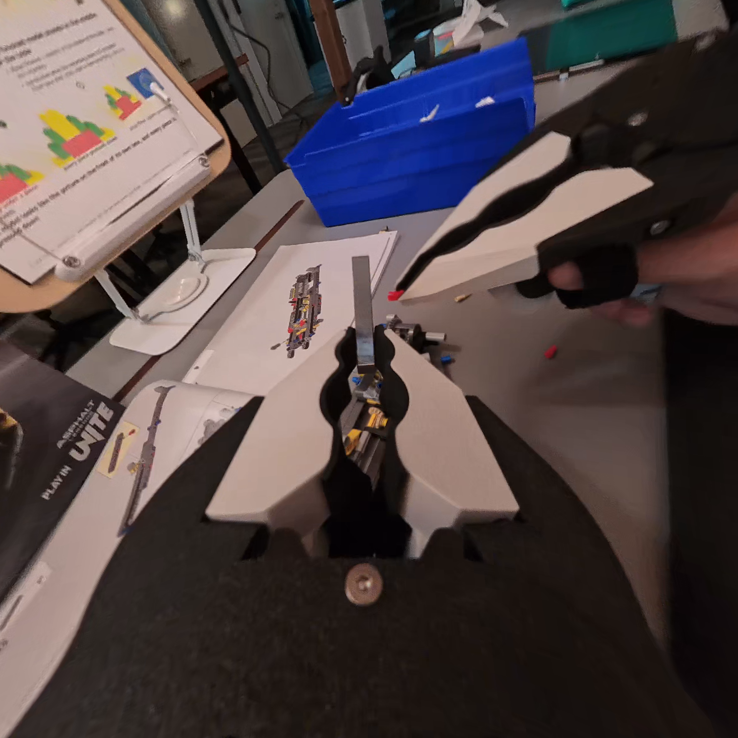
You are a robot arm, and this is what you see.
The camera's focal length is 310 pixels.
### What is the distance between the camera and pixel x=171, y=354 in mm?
401 mm

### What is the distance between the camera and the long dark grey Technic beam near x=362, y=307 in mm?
135 mm

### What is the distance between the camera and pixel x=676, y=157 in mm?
108 mm

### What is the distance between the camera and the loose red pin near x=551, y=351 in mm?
230 mm

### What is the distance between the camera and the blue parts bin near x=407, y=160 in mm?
361 mm

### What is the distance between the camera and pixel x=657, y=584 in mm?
147 mm

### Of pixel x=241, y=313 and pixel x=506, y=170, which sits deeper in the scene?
Pixel x=241, y=313

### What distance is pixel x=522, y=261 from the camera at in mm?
125 mm

